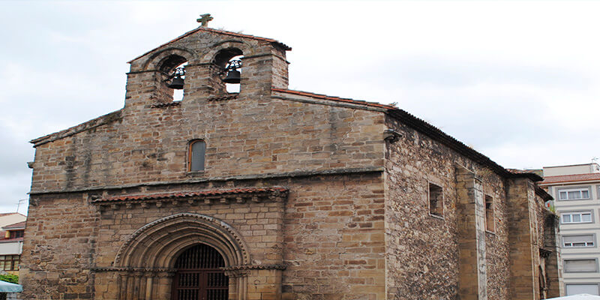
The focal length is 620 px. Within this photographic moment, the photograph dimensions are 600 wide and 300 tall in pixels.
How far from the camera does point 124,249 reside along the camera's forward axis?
14.7m

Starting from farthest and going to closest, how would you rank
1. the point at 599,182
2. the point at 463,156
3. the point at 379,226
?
the point at 599,182 > the point at 463,156 > the point at 379,226

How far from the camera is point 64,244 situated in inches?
623

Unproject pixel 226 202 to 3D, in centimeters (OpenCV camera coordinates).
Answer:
(-167, 117, 1396)

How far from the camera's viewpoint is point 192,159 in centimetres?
1528

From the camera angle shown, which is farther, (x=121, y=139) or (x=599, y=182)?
(x=599, y=182)

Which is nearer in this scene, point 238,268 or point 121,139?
point 238,268

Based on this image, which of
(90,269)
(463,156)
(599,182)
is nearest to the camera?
(90,269)

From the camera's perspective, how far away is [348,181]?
525 inches

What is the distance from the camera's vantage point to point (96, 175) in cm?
1606

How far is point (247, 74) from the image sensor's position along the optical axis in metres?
15.0

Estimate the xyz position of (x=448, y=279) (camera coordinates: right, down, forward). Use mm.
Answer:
(3825, 3324, 15914)

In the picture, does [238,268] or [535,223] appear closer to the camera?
[238,268]

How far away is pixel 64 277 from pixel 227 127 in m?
5.59

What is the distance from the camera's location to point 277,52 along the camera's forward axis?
15094mm

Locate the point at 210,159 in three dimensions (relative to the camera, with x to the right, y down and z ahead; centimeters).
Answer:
(-216, 23, 1490)

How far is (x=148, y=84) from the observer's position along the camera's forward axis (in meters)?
16.2

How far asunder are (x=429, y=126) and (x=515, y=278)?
7.74 meters

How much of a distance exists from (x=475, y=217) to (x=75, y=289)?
10509mm

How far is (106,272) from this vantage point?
14711 millimetres

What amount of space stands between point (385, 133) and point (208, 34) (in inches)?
219

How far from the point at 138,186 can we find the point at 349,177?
5493 millimetres

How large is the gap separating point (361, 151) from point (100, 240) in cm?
678
